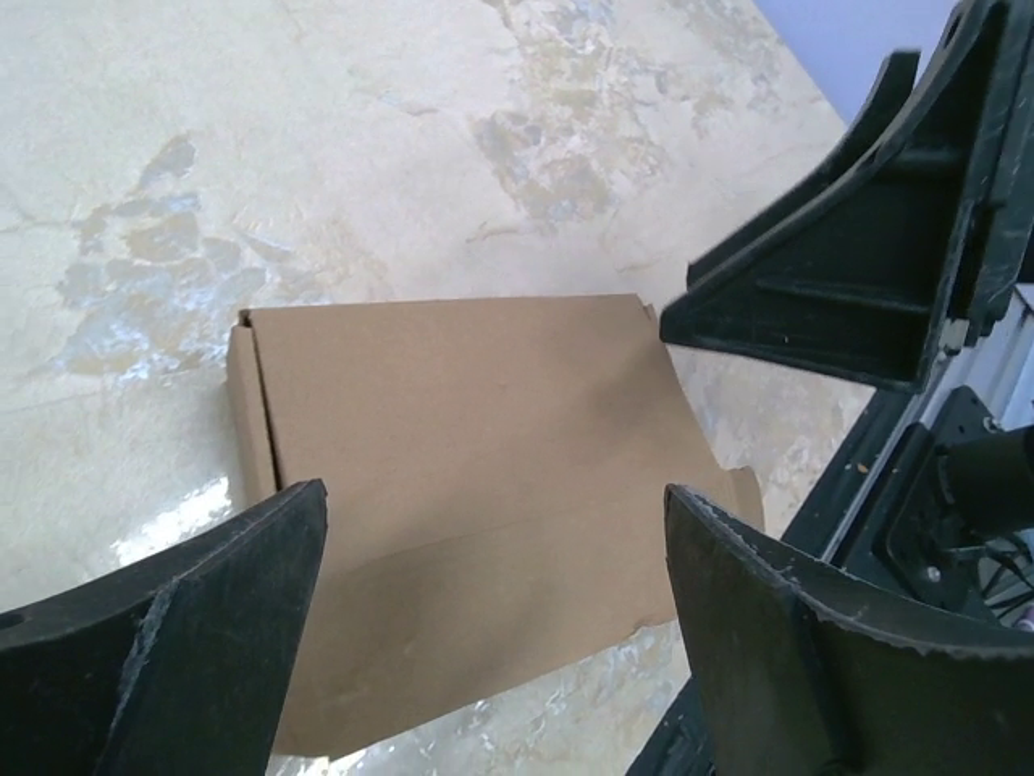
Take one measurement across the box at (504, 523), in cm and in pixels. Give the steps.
Real span ≈ 14.0 cm
Endpoints: (475, 302), (526, 682)
Span in pixels = √((526 - 475)² + (682 - 302)²) = 383 px
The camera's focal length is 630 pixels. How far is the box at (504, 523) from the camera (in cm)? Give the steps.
Depth = focal length × real span / span in pixels = 630 × 14.0 / 383 = 23.0 cm
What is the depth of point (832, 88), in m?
0.606
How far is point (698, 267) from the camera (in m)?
0.293
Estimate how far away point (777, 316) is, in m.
0.197
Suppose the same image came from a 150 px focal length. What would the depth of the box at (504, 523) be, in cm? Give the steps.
Depth = focal length × real span / span in pixels = 150 × 14.0 / 383 = 5.5 cm
